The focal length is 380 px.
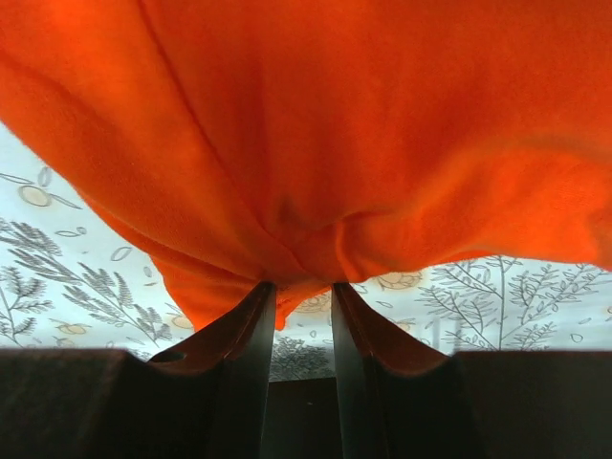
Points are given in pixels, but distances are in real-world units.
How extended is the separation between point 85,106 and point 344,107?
0.217 ft

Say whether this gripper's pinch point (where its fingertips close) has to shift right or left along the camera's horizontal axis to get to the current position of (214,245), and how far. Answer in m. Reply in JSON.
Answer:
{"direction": "left", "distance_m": 0.029}

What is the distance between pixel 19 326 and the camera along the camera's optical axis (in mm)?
193

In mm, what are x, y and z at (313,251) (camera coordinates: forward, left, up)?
(132, -2, -6)

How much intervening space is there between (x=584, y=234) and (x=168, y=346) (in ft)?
0.648

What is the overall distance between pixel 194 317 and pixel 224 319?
0.069 metres

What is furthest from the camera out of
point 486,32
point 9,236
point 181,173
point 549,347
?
point 549,347

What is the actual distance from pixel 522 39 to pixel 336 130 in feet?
0.154

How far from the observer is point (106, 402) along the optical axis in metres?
0.031

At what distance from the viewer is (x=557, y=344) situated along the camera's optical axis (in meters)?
0.196

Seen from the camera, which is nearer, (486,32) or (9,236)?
(486,32)

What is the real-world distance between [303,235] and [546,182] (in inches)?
2.96

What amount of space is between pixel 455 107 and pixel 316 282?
7.7 cm

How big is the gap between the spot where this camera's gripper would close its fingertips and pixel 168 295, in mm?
63

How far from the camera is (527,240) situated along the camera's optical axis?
12.2cm

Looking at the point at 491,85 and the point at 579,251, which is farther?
the point at 579,251

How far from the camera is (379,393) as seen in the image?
0.053m

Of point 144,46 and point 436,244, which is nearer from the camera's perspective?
point 144,46

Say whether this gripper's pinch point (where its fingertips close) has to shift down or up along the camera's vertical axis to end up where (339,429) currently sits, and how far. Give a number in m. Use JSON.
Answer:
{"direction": "down", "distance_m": 0.063}

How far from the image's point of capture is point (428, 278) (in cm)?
15.3

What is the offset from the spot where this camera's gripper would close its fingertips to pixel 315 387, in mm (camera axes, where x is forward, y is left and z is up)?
(20, -5, -51)

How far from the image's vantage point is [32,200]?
0.407 feet

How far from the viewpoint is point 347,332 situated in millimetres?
88

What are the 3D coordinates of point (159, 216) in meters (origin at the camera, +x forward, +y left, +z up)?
(0.116, 0.045, 0.005)

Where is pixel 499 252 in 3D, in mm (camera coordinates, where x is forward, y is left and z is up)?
(131, -68, -7)

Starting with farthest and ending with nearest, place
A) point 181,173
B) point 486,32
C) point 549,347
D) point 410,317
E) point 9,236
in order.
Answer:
point 549,347
point 410,317
point 9,236
point 181,173
point 486,32

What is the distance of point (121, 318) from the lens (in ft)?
0.606
